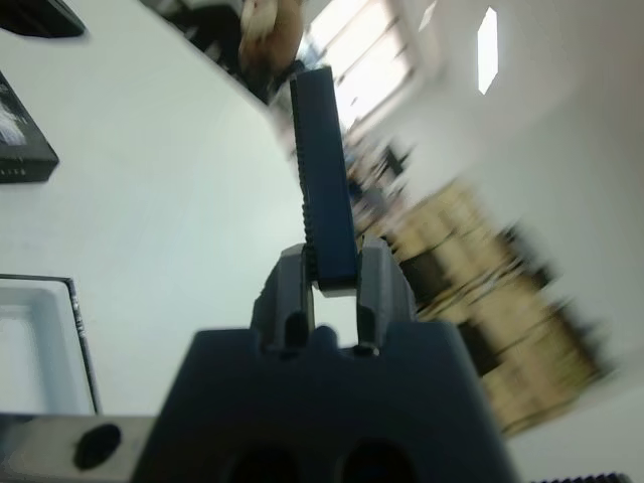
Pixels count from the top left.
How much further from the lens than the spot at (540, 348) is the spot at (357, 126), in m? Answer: Roughly 2.02 m.
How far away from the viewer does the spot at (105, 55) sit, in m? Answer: Roughly 0.38 m.
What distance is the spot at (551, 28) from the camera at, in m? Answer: Roughly 2.77 m.
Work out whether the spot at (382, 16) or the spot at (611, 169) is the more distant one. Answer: The spot at (382, 16).
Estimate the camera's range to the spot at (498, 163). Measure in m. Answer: Roughly 3.19 m.
